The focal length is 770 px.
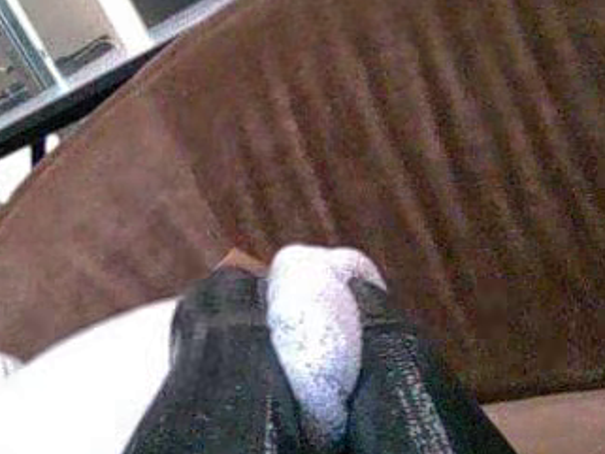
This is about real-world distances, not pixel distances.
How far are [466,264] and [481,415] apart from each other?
0.501 m

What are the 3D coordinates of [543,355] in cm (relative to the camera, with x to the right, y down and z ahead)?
(17.2, 9.2, 56.3)

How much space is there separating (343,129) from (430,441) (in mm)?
531

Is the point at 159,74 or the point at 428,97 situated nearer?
the point at 428,97

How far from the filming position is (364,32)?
0.584 meters

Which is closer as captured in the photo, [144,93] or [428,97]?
[428,97]

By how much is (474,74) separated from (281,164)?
0.522 feet

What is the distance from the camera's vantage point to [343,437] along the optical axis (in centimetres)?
7.0

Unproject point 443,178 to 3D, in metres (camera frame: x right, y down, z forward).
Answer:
(0.100, -0.035, 0.558)

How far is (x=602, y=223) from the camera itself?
1.694 feet

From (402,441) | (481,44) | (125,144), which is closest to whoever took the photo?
(402,441)

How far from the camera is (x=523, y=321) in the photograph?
21.98 inches

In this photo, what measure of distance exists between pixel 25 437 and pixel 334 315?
0.070 m

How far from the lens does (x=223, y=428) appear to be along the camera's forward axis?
6.3cm

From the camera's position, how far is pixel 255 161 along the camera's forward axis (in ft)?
2.011

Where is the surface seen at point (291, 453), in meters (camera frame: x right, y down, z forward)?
(-0.001, 0.019, 0.063)

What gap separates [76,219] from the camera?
24.16 inches

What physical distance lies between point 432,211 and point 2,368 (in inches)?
17.25

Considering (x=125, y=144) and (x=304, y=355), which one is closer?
(x=304, y=355)

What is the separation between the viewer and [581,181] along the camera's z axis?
1.692 feet

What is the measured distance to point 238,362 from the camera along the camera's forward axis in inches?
2.72

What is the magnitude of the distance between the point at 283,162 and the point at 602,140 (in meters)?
0.229

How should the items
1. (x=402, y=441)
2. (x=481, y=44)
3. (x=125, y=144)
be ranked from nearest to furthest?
(x=402, y=441)
(x=481, y=44)
(x=125, y=144)
